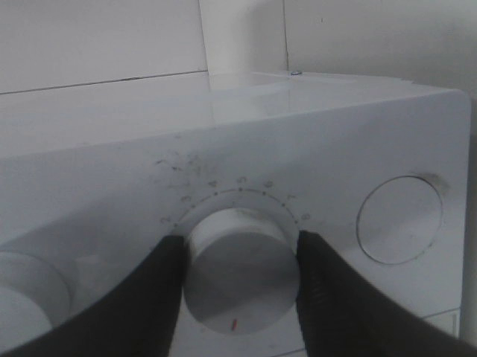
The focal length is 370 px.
**Quick one: fingertip distance to the round button (millimetres)?**
Approximately 63 millimetres

